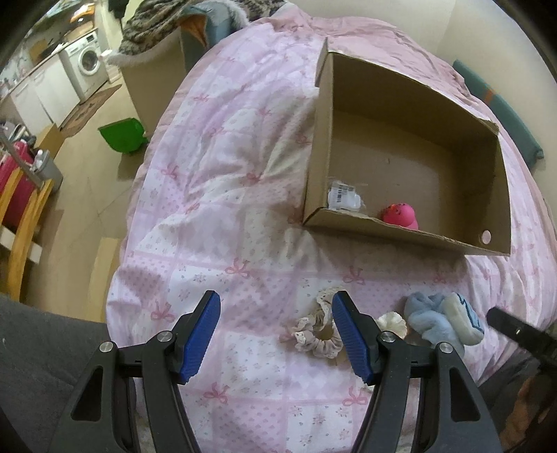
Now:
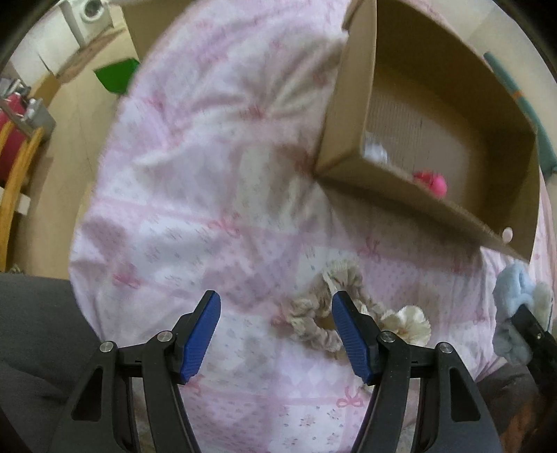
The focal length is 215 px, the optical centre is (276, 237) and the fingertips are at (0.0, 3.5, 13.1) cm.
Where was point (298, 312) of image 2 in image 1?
[300, 327]
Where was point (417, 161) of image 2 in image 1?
[388, 195]
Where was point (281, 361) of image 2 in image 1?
[291, 370]
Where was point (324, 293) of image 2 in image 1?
[319, 313]
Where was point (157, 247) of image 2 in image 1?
[187, 289]
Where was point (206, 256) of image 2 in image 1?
[225, 294]
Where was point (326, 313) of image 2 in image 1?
[322, 327]
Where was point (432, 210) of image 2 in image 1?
[403, 237]
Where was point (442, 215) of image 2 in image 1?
[414, 239]
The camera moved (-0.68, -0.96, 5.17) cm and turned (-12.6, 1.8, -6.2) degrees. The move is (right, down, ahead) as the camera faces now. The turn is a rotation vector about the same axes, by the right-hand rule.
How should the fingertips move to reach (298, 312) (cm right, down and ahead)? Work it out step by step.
Match in image 1: (300, 327)
Lens distortion: too large to triangulate
Depth by eye ≈ 14.0 cm
Right of the camera ≈ 1.5 cm
Down from the camera ≈ 5.2 cm
From the fingertips = (right, down, depth) - fingertips = (1.5, 5.2, 14.0) - (0.0, 3.5, 13.1) = (1.5, 1.7, 0.9) cm
Would the fingertips close on that exact spot? no
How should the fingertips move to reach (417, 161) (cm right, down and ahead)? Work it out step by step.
Match in image 1: (388, 195)
Lens distortion: too large to triangulate
Depth by eye ≈ 18.7 cm
Right of the camera ≈ 15.4 cm
Down from the camera ≈ -8.2 cm
From the fingertips = (right, down, depth) - fingertips = (15.4, -8.2, 18.7) - (0.0, 3.5, 13.1) = (15.4, -11.7, 5.6) cm
Would the fingertips close on that exact spot? no
